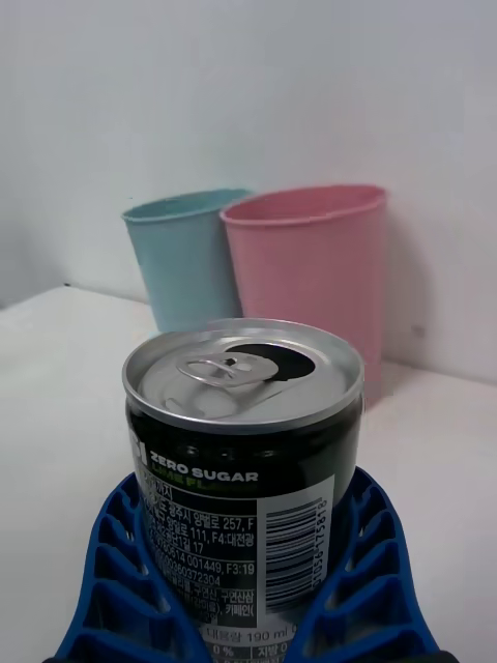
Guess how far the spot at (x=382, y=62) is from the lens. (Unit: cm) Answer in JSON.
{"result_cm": 38.4}

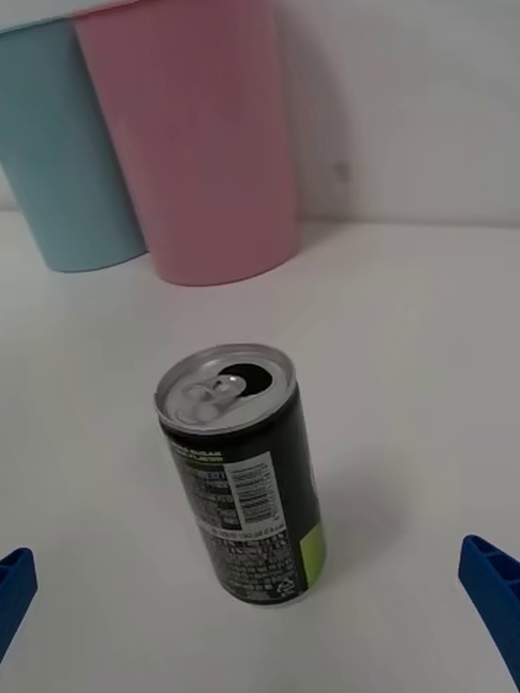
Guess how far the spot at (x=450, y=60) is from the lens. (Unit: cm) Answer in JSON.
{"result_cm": 48.1}

